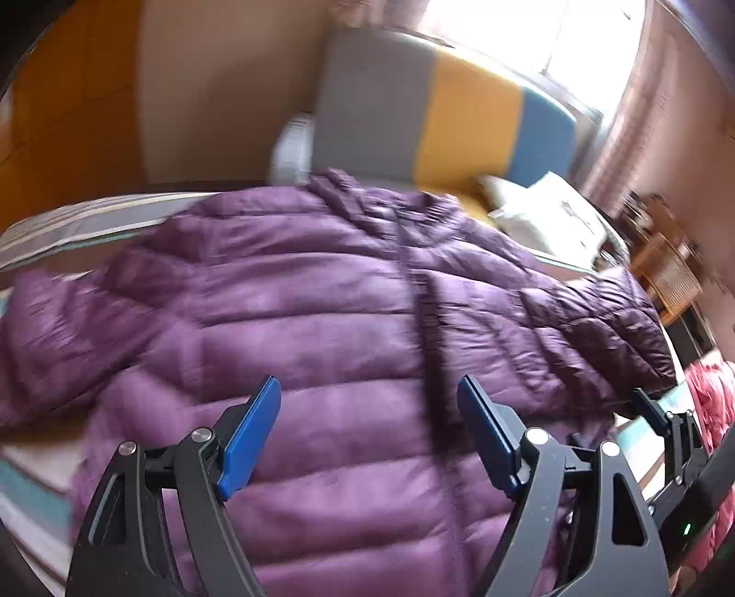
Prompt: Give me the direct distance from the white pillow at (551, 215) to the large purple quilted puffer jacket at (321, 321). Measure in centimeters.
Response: 74.7 centimeters

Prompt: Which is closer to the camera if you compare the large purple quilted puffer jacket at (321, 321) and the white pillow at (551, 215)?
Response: The large purple quilted puffer jacket

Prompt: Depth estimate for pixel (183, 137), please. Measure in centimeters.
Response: 94.0 centimeters

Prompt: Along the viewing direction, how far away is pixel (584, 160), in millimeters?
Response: 1079 millimeters

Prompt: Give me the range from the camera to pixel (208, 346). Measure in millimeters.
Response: 143 millimeters

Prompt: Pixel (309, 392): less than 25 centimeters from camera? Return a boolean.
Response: True

